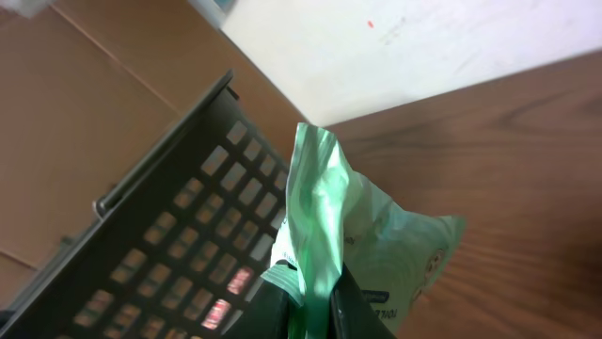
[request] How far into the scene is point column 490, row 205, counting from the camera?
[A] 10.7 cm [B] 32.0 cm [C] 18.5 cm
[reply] [B] 32.0 cm
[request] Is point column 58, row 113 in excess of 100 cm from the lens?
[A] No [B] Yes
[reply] [A] No
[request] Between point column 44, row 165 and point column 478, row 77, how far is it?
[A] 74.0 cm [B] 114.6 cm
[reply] [A] 74.0 cm
